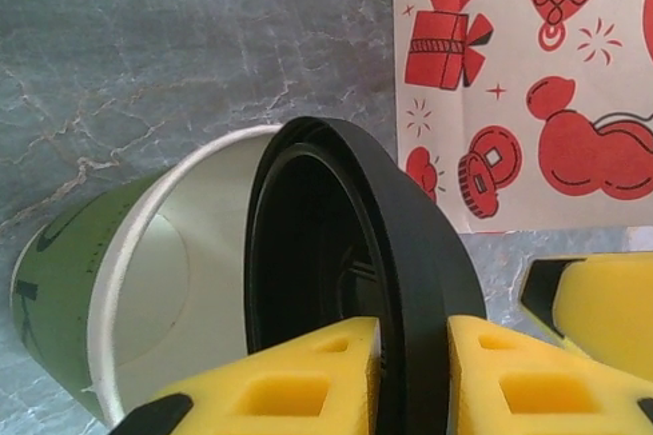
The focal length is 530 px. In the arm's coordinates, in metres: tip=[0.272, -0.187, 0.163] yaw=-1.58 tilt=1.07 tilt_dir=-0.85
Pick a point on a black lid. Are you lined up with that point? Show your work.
Black lid: pixel (347, 242)
Where the gripper would land if it went straight down: (69, 294)
Offset right in the picture ~ 0.025 m
Offset up in the picture ~ 0.018 m
Picture right, in the arm's axes = (cos(yaw), sin(yaw)) = (cos(-1.58), sin(-1.58)) = (-0.009, -1.000)
Picture up, in the arm's axes = (-sin(yaw), cos(yaw)) = (1.000, -0.009)
Move = offset right * picture right + offset up * picture up = 0.025 * (-0.009, -1.000) + 0.018 * (1.000, -0.009) = (0.018, -0.025) m
New position = tip + move = (0.272, -0.187) + (0.018, -0.025) = (0.290, -0.212) m
Distance to move = sqrt(0.018**2 + (-0.025)**2) = 0.031 m
Lined up (within 0.02 m)? 0.031 >= 0.02, so no
